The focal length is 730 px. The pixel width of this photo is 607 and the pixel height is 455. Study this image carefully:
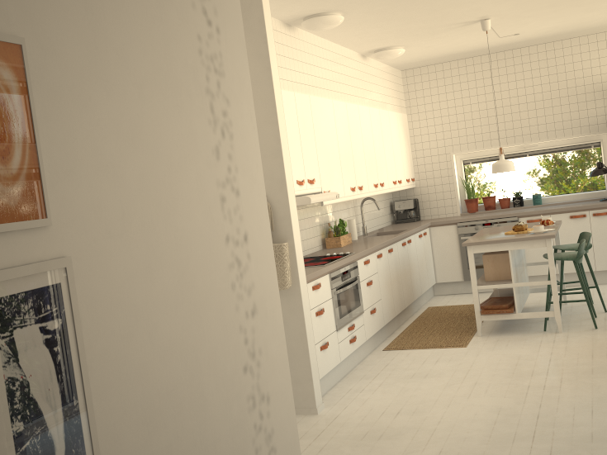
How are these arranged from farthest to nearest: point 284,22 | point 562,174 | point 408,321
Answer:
point 562,174
point 408,321
point 284,22

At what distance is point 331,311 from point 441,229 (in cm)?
376

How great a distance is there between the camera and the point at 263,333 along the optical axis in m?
1.78

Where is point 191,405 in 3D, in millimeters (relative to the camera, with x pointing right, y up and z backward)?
(-222, -352, -1444)

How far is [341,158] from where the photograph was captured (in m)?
6.90

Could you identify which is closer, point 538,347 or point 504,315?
point 538,347

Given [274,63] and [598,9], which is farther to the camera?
[598,9]

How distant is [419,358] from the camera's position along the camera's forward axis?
20.2ft

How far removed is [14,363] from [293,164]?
483 centimetres

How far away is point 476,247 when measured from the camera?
21.6ft

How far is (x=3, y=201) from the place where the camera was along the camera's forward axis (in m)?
1.03

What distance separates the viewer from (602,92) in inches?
342

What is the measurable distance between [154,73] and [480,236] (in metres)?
5.92

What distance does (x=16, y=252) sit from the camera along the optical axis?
3.47ft

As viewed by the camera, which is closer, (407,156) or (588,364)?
(588,364)

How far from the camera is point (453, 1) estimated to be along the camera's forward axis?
19.7 feet

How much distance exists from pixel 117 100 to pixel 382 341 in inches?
231

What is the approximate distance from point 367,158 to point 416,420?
365cm

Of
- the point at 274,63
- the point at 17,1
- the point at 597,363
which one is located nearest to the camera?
the point at 17,1

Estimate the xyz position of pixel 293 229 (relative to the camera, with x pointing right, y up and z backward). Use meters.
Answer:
(-0.07, -0.01, -4.94)

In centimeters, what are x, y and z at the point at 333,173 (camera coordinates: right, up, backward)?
(27, 49, -664)

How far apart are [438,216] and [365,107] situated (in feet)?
7.69

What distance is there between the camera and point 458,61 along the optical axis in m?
9.27
